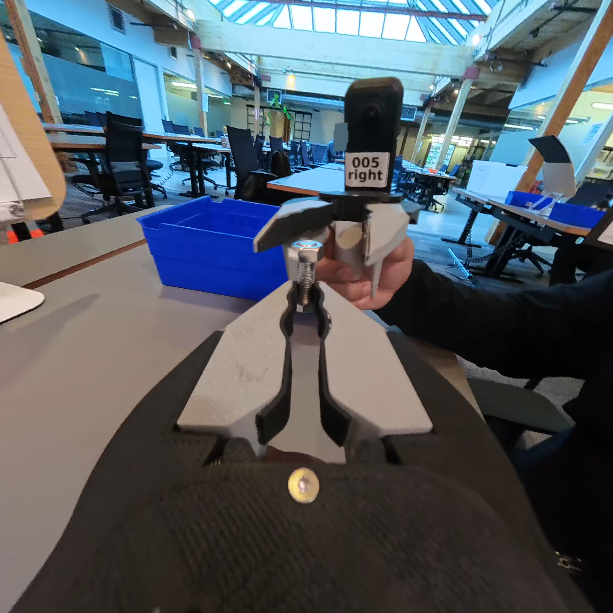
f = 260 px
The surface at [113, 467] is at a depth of 5.6 centimeters.
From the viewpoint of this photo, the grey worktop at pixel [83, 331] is 29.6 centimeters away.
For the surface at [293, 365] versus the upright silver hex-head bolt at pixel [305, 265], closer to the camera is the upright silver hex-head bolt at pixel [305, 265].
